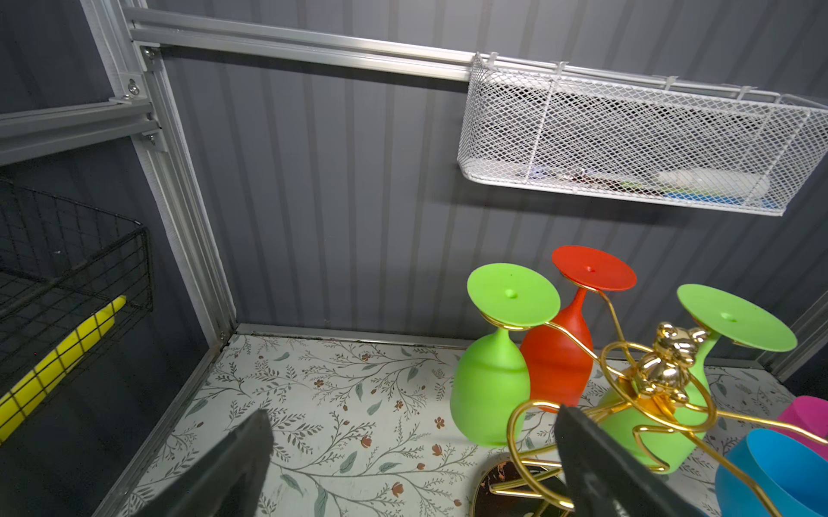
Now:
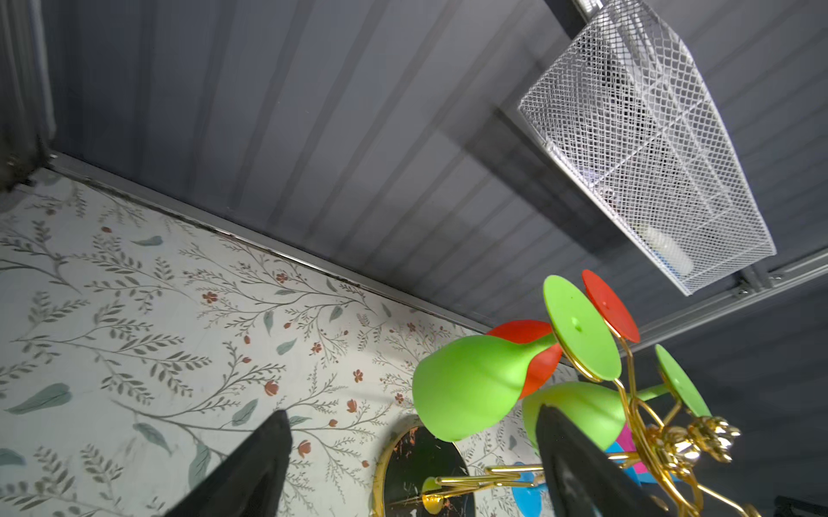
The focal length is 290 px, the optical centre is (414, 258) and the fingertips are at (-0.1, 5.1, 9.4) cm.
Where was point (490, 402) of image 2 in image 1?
[499, 391]
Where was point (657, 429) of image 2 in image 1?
[638, 363]
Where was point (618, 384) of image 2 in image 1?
[556, 328]
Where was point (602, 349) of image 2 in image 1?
[539, 305]
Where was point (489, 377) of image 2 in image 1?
[488, 369]
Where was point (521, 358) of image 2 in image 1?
[499, 341]
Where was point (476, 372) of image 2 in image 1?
[477, 370]
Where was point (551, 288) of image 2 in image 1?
[479, 275]
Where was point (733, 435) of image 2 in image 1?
[695, 336]
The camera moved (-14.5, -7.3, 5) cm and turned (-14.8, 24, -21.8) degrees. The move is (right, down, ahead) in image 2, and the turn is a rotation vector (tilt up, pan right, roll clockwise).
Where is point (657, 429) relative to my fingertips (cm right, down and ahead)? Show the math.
Match in image 1: (638, 363)
Lens distortion: small
Without the rotation = (638, 363) rotated by (14.8, -24, 21.8) degrees = (450, 312)
Parallax in x = 450 - 657 = -207 px
Pixels from centre = 450 - 414 = 36 px
Depth = (focal length * move right - pixels from centre * move ahead) / parallax = (290 * (-14.5) - 36 * 5) / (-207) = (-4205 - 180) / (-207) = -4385 / (-207) = 21.2 cm
Right of the camera ~ 17.8 cm
Down from the camera ~ 11.7 cm
From the fingertips = (right, down, depth) - fingertips = (17.8, 11.7, 21.2) - (-0.1, 5.1, 9.4) = (17.9, 6.6, 11.8) cm
Is that point where the fingertips would close? no
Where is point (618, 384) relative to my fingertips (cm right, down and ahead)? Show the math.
Match in image 1: (556, 328)
Lens distortion: small
Without the rotation = (556, 328) rotated by (14.8, -24, 21.8) degrees = (406, 270)
Parallax in x = 406 - 618 = -212 px
Pixels from centre = 406 - 414 = -8 px
Depth = (focal length * move right - pixels from centre * move ahead) / parallax = (290 * (-14.5) - (-8) * 5) / (-212) = (-4205 - (-40)) / (-212) = -4165 / (-212) = 19.6 cm
Right of the camera ~ 13.8 cm
Down from the camera ~ 8.0 cm
From the fingertips = (right, down, depth) - fingertips = (13.8, 8.0, 19.6) - (-0.1, 5.1, 9.4) = (13.9, 2.9, 10.2) cm
Is that point where the fingertips would close? no
